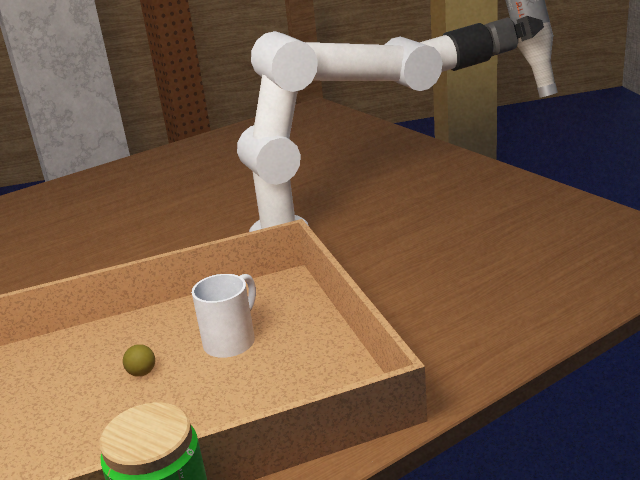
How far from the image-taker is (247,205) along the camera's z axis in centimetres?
139.9

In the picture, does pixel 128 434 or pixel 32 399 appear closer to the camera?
pixel 128 434

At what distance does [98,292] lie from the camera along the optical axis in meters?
1.09

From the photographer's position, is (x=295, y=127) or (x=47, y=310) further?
(x=295, y=127)

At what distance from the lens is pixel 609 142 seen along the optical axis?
3.46 m

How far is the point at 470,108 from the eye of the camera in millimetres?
3029

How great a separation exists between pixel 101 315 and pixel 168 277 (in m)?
0.11

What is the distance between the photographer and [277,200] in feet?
3.89

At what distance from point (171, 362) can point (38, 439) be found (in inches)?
7.20

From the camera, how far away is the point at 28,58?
2601 millimetres

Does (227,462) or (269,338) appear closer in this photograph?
(227,462)

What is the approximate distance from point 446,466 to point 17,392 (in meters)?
1.16

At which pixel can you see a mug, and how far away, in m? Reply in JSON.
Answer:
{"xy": [225, 316], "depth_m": 0.966}

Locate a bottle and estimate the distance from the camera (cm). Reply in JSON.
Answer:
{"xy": [536, 44], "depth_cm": 128.6}

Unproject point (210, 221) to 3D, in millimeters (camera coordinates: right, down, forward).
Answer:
(-190, -32, 1356)

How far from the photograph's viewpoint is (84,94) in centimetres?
274.8

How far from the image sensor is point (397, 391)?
82.3cm

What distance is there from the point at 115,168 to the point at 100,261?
0.41 m

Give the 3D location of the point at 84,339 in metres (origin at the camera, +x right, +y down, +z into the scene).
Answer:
(-0.320, 0.135, 1.063)
